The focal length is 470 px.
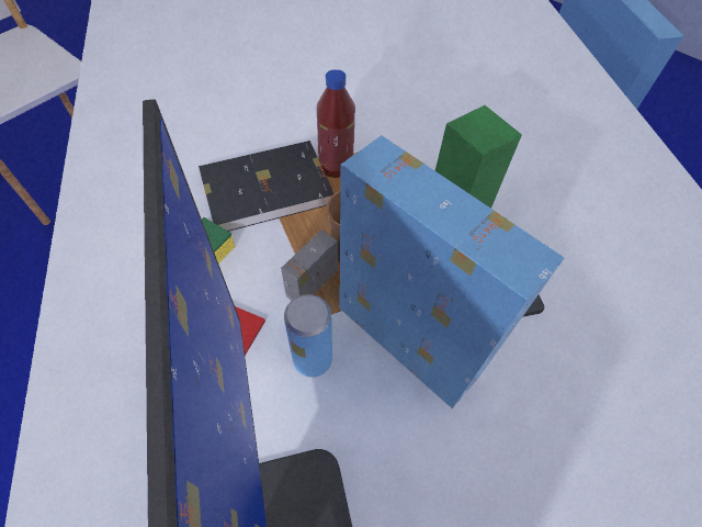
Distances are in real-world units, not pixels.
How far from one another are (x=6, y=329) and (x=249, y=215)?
4.317 ft

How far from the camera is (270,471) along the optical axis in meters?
0.552

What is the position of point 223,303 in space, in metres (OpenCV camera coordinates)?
(-0.116, 0.036, 0.429)

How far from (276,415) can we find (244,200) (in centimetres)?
34.1

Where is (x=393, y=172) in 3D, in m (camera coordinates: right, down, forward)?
(0.039, -0.083, 0.435)

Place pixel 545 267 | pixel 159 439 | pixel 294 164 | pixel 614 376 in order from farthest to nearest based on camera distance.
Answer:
pixel 294 164 → pixel 614 376 → pixel 545 267 → pixel 159 439

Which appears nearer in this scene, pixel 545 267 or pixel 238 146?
pixel 545 267

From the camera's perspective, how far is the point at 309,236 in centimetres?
74.9

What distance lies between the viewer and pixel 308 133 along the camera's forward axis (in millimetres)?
881

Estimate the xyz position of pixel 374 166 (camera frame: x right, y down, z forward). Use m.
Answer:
(0.022, -0.090, 0.439)

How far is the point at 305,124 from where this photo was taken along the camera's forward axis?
89.4cm

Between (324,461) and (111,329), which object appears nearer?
(324,461)

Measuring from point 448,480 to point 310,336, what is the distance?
9.49 inches

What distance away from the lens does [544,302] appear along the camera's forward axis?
2.282 ft

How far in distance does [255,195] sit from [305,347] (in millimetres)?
318

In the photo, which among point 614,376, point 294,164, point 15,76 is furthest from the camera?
point 15,76

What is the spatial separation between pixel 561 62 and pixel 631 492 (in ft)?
2.795

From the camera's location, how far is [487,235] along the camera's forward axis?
39.8cm

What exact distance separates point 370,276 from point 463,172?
215 mm

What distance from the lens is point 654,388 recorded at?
0.628 metres

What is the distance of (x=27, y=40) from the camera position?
1.678m

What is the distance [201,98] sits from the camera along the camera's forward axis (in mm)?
929
